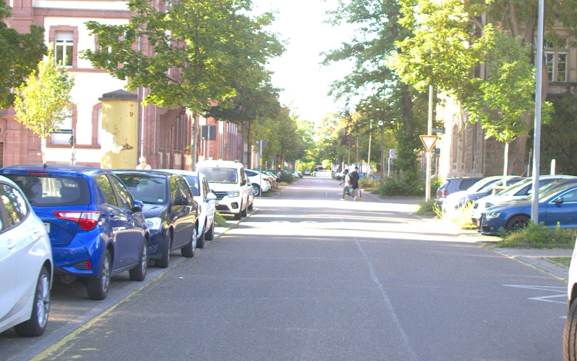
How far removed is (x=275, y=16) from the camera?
35911 mm

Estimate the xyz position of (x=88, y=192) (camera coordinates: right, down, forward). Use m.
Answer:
(-2.27, 0.14, 13.94)

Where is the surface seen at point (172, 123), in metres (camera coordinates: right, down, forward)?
(-7.18, -3.50, 76.50)

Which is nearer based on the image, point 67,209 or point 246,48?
point 67,209

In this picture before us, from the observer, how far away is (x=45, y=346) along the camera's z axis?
10.5 meters

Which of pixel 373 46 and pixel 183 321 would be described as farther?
pixel 373 46

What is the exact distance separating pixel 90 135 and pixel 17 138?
13.5 feet

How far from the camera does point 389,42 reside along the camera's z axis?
239ft

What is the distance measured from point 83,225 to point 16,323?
3837 mm

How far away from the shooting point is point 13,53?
164 ft

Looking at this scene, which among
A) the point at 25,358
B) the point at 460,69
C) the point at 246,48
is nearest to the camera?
the point at 25,358

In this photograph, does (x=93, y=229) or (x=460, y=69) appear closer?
(x=93, y=229)

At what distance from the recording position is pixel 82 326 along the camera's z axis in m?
11.8

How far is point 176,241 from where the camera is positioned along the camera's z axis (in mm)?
18629

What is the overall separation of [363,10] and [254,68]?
4323cm

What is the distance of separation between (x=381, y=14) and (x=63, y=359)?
65199 mm

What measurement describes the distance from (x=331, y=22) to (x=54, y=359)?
2612 inches

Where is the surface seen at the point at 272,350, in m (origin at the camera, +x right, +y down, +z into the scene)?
(-0.14, 1.44, 10.50)

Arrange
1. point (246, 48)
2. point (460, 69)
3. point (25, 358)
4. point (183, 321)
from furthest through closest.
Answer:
point (460, 69) > point (246, 48) > point (183, 321) > point (25, 358)

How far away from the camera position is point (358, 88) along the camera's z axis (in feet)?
258

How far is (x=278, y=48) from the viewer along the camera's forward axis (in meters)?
34.6

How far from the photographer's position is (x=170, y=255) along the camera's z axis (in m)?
18.5

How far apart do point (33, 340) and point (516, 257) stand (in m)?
14.4
